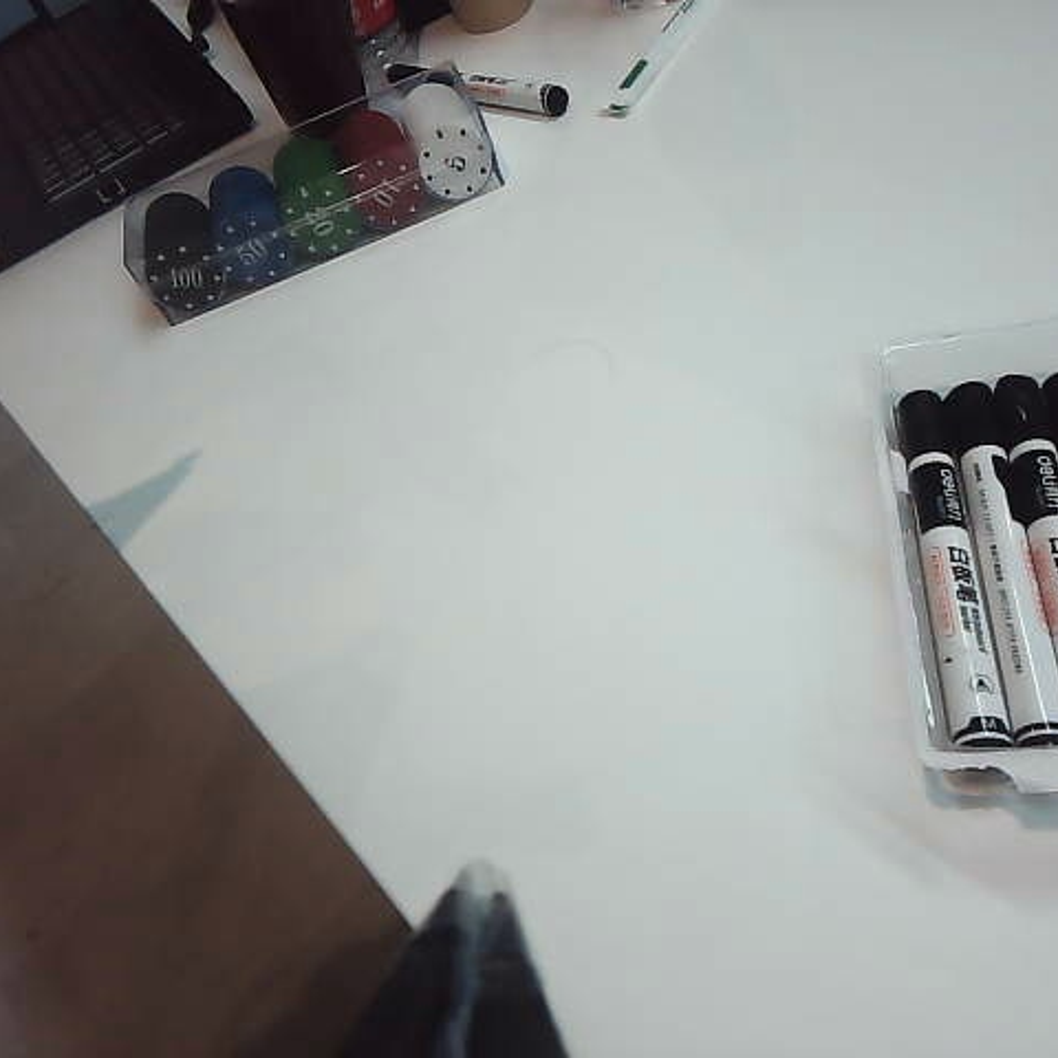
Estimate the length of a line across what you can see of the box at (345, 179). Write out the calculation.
Real size: about 20.5 cm
Edge pixels: (127, 270), (483, 122)
Size in the image = sqrt((483 - 127)^2 + (270 - 122)^2) = 386 px
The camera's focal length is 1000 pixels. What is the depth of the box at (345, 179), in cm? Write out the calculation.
Depth = focal length * real size / size in the image = 1000 * 20.5 / 386 = 53.1 cm
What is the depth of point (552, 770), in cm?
32.4
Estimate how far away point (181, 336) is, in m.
0.55
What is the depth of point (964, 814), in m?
0.28
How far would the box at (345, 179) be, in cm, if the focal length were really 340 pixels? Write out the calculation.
Depth = focal length * real size / size in the image = 340 * 20.5 / 386 = 18.1 cm
